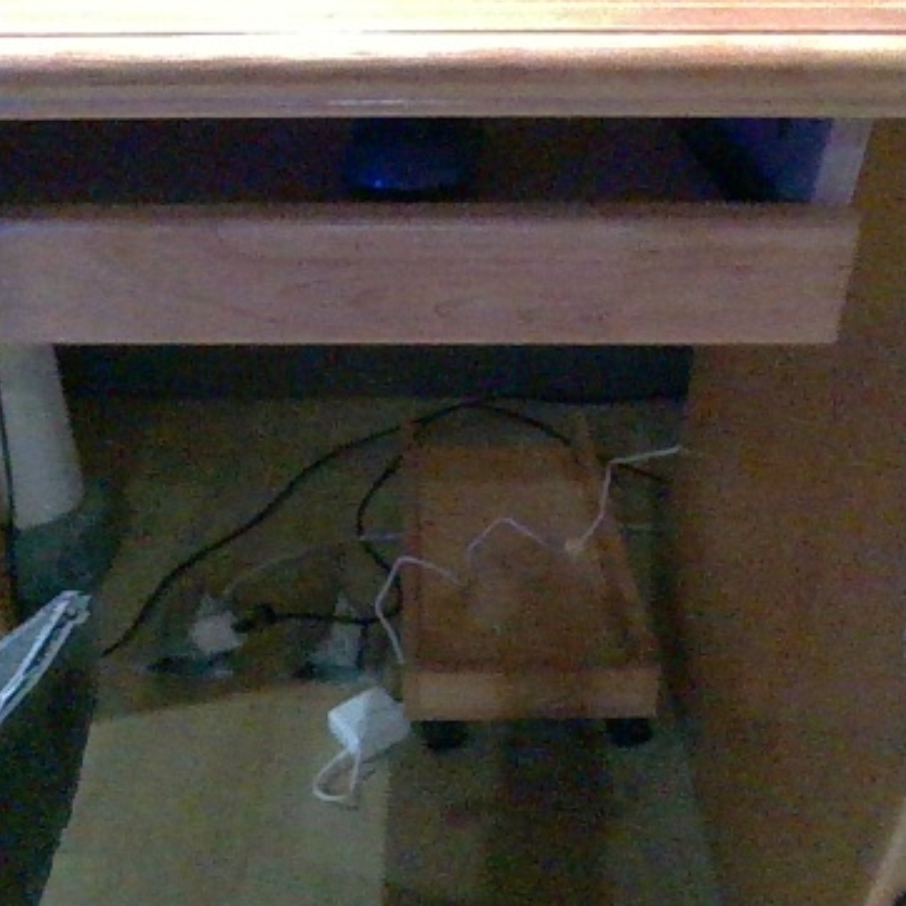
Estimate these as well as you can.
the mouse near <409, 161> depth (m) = 0.356
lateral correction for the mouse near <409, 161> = left
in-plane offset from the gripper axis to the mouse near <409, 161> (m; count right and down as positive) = [-0.011, 0.032]
